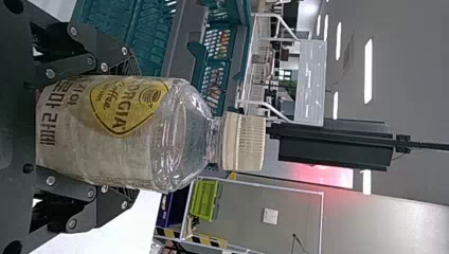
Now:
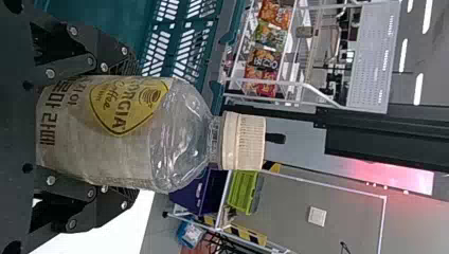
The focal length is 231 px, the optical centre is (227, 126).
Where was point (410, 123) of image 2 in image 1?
[339, 133]
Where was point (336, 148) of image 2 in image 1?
[287, 155]
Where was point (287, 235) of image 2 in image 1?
[245, 237]
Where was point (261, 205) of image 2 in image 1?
[220, 212]
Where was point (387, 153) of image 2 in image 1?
[324, 157]
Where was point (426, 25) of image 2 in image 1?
[337, 55]
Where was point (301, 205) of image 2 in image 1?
[256, 208]
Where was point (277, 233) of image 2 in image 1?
[237, 236]
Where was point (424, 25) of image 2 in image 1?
[336, 54]
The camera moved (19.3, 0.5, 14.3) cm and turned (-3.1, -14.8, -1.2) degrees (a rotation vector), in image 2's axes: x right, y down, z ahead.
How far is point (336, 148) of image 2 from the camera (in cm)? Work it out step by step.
In image 1: (287, 155)
Lens distortion: small
Corrected for the turn = (287, 155) rotated by (3.1, 14.8, 1.2) degrees = (356, 147)
Parallax in x = 356 - 336 = 20 px
Pixels from centre = 356 - 227 = 129 px
Depth = (focal length * move right - pixels from centre * move ahead) / parallax = (231 * 19.3 - 129 * 14.3) / 20 = (4458.3 - 1844.7) / 20 = 2613.6 / 20 = 130.7 cm
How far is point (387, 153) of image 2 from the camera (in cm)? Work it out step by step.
In image 1: (324, 157)
Lens distortion: small
Corrected for the turn = (324, 157) rotated by (3.1, 14.8, 1.2) degrees = (403, 151)
Parallax in x = 403 - 387 = 16 px
Pixels from centre = 403 - 227 = 176 px
Depth = (focal length * move right - pixels from centre * move ahead) / parallax = (231 * 19.3 - 176 * 14.3) / 16 = (4458.3 - 2516.8) / 16 = 1941.5 / 16 = 121.3 cm
